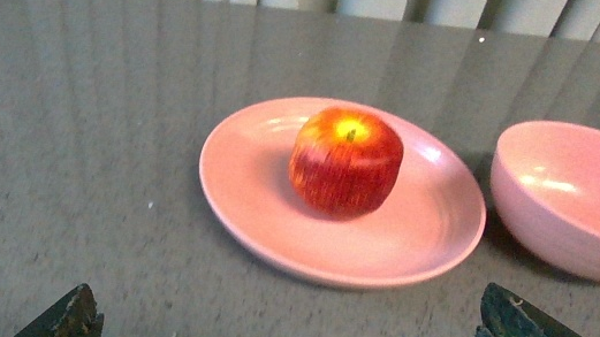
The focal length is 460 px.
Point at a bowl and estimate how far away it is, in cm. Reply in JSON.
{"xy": [551, 165], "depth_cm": 34.8}
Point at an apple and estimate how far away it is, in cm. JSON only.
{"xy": [348, 153], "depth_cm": 27.2}
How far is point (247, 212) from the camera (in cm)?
31.2
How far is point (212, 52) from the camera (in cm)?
52.5
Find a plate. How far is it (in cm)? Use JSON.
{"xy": [427, 227], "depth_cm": 31.4}
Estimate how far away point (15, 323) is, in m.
0.240
